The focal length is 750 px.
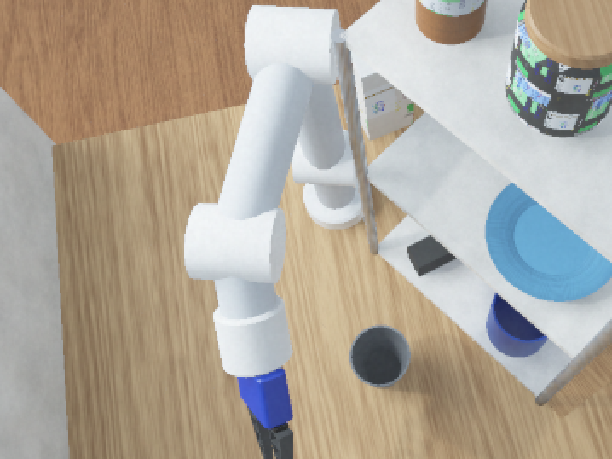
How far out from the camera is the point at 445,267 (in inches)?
43.53

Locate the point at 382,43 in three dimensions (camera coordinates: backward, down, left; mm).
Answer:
(-617, -156, -63)

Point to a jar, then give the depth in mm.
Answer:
(571, 50), 466 mm

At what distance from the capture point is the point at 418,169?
87.0cm

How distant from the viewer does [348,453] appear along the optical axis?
3.438 ft

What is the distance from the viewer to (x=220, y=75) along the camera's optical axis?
2138 millimetres

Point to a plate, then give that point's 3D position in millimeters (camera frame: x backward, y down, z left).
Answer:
(541, 249), at (-811, 24, -261)

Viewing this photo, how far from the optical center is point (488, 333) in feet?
3.448

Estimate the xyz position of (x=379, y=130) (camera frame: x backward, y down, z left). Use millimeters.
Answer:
(-1189, -158, -117)

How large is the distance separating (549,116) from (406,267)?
0.596 metres

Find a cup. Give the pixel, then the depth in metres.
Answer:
(379, 355), 1.083 metres

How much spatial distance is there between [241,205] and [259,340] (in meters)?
0.138

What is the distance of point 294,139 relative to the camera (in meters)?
0.762

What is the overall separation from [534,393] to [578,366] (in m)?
0.285

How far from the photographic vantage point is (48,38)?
225.6 centimetres

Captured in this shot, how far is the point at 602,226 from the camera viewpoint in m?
0.535
